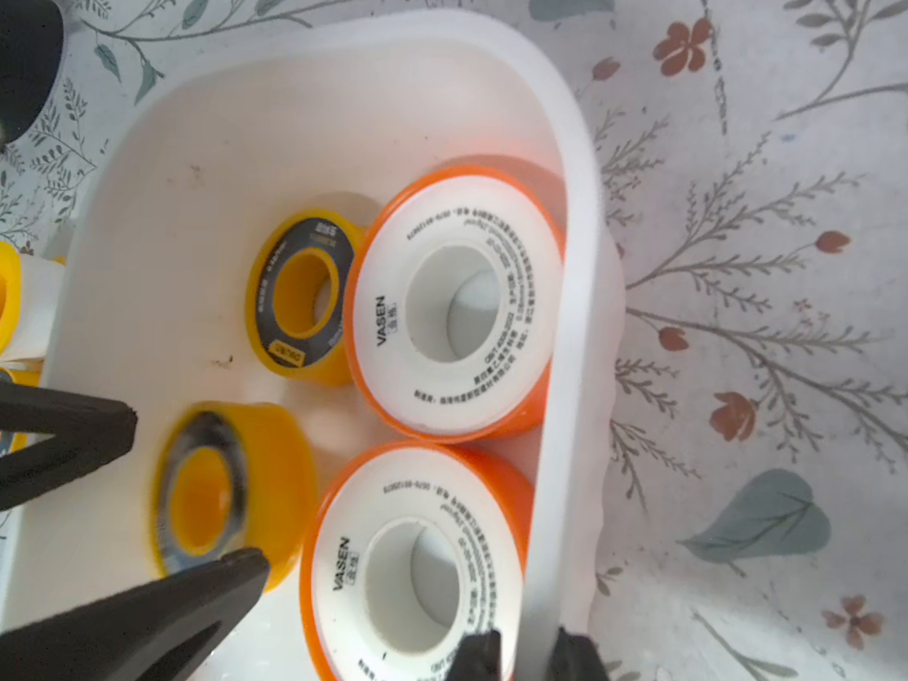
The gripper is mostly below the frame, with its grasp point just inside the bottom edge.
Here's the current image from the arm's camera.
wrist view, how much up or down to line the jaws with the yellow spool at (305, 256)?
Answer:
Nudge it 3.3 centimeters up.
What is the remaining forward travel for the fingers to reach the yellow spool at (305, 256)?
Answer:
Roughly 11.6 centimeters ahead of the tips.
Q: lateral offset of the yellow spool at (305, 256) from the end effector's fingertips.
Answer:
7.5 centimeters left, roughly.
